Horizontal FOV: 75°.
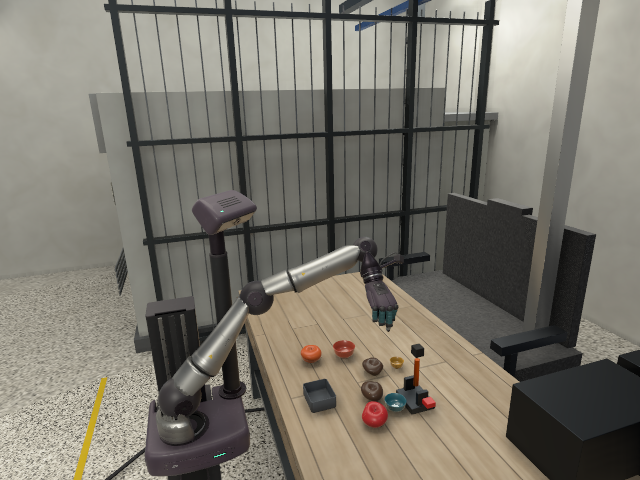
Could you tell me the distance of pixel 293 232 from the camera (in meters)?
3.463

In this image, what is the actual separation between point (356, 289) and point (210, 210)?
1619mm

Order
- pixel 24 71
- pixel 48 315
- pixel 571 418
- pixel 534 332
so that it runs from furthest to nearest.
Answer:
1. pixel 24 71
2. pixel 48 315
3. pixel 534 332
4. pixel 571 418

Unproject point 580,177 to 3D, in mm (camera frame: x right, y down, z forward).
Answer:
(2190, -526, 3491)

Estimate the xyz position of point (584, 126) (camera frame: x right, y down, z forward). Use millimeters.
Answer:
(2167, -930, 3402)

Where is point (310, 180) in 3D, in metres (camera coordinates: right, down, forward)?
(-0.077, -0.485, 3.382)

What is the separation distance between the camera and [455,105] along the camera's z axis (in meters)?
4.934

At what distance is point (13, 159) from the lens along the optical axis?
456.4 cm

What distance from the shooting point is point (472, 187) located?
149.45 inches

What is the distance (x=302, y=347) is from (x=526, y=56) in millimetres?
3548

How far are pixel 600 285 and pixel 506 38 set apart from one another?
8.154 feet

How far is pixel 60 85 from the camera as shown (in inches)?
177.57

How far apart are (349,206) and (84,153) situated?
3267mm

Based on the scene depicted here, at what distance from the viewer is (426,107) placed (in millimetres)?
3525

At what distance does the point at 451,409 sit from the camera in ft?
5.036

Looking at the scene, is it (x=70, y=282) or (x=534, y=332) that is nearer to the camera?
(x=534, y=332)

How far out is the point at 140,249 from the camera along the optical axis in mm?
3114

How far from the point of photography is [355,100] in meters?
3.314

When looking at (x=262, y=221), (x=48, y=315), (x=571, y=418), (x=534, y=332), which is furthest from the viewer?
(x=48, y=315)

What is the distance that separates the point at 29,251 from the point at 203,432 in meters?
4.812

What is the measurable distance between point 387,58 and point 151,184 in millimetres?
3899

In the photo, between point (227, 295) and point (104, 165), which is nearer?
point (227, 295)

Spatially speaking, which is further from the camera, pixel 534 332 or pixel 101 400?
pixel 101 400
